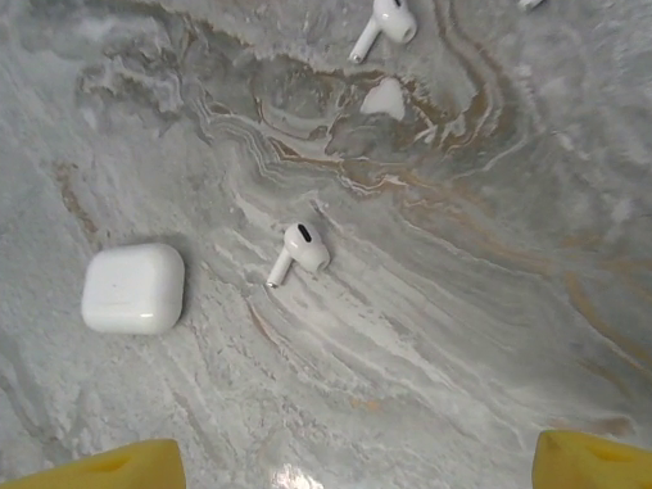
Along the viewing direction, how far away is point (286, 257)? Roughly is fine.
about 22 centimeters
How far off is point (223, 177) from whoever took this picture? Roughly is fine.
about 25 centimeters
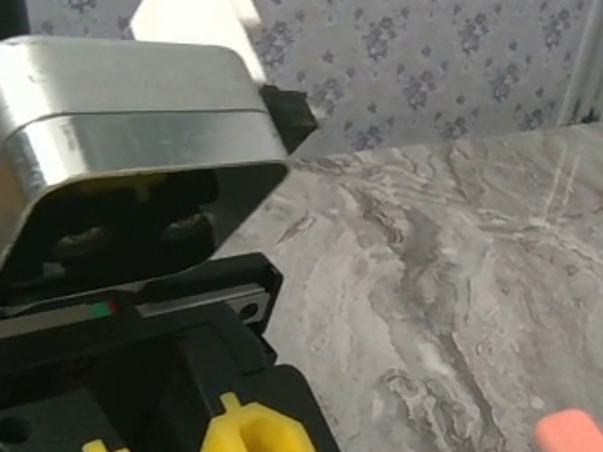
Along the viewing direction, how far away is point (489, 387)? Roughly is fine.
about 50 centimeters
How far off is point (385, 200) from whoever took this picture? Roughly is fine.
about 69 centimeters
